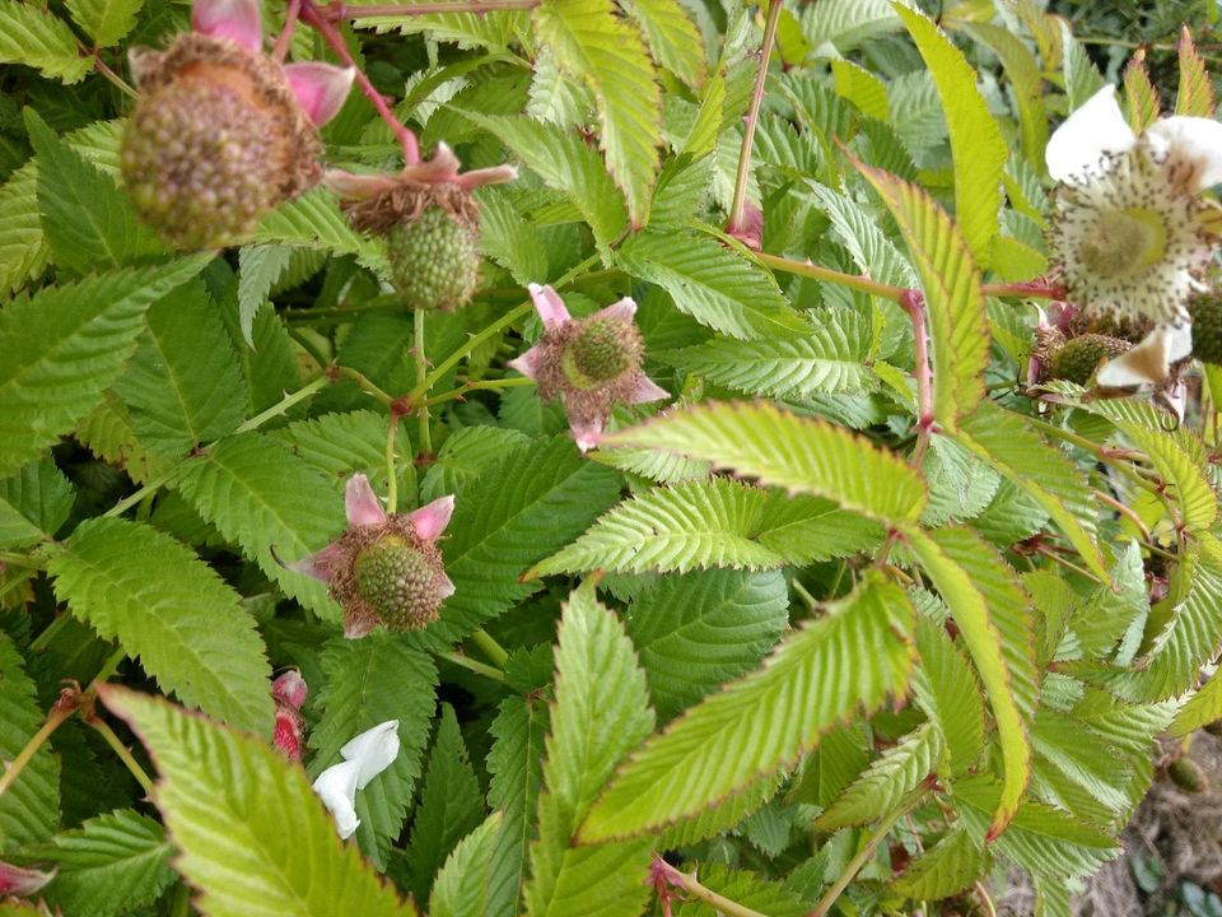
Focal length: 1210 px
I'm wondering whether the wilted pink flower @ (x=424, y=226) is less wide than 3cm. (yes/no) yes
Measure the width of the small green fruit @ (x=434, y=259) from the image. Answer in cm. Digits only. 1.1
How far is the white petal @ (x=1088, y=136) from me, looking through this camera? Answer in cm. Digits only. 16.4
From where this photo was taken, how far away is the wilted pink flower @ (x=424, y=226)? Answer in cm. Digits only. 15.4
